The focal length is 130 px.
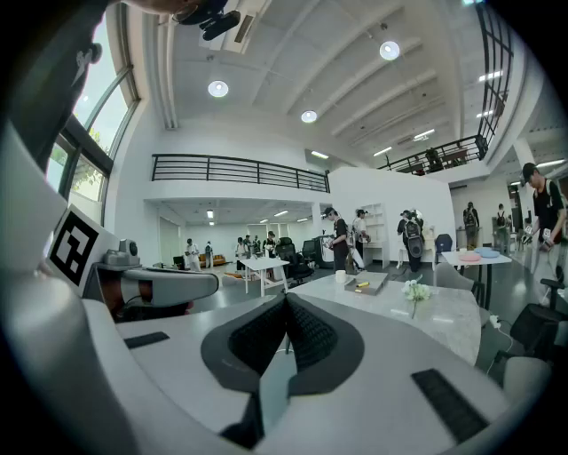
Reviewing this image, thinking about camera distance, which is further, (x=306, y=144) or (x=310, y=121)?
(x=306, y=144)

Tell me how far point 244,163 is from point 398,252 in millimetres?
5432

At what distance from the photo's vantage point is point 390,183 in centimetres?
332.7

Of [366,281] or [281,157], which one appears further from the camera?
[281,157]

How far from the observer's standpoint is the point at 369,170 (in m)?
3.802

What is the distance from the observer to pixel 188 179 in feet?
10.284

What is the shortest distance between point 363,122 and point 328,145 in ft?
6.743

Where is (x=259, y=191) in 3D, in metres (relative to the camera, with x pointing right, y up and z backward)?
(-0.807, 1.065, -3.896)

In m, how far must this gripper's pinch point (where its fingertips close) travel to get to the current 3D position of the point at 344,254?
2.558

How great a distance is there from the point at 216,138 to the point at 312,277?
5235mm

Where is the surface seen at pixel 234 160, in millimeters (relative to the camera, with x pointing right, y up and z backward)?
(-1611, 2074, -3766)

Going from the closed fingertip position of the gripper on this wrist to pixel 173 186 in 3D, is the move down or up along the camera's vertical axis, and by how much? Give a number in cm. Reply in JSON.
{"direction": "up", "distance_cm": 114.3}

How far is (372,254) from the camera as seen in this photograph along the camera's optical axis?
3954 millimetres

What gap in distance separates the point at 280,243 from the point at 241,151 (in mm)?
3350

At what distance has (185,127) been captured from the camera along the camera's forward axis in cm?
316.3

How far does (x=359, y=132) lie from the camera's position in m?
5.546

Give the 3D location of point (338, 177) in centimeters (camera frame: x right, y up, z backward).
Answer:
(202.9, 193.6, -484.3)

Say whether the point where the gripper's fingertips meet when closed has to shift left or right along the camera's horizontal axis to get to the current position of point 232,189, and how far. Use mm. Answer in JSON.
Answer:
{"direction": "left", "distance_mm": 1528}

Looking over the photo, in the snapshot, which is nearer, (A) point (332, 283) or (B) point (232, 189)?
(A) point (332, 283)

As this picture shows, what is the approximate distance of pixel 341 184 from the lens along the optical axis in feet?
15.660

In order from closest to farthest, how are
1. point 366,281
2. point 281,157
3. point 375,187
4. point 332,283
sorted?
point 366,281 < point 332,283 < point 375,187 < point 281,157

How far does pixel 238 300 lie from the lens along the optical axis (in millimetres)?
2442

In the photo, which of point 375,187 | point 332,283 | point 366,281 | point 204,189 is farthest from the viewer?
point 375,187

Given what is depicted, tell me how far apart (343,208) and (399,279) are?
10.033 ft

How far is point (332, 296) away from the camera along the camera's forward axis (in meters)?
0.862

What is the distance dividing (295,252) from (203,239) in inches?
245.14

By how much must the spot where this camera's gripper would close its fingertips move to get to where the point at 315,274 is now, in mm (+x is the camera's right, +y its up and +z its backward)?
(856, -1327, -3638)
